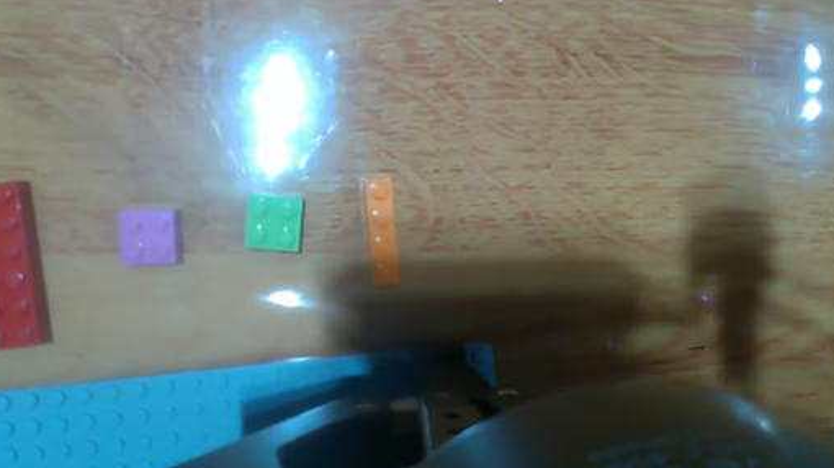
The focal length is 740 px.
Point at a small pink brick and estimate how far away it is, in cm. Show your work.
Location: (149, 244)
Edge pixels: (120, 238), (177, 236)
Apparent size = sqrt((177 - 120)**2 + (238 - 236)**2) = 57 px
Actual size ~ 1.7 cm
Distance = focal length * actual size / apparent size = 740 * 1.7 / 57 = 22.1 cm
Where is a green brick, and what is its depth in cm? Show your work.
Location: (273, 210)
Edge pixels: (272, 251), (276, 195)
Apparent size = sqrt((276 - 272)**2 + (251 - 195)**2) = 56 px
Actual size ~ 1.6 cm
Distance = focal length * actual size / apparent size = 740 * 1.6 / 56 = 21.1 cm
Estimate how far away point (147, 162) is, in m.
0.223
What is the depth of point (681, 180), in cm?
22.8
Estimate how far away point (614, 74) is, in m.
0.226
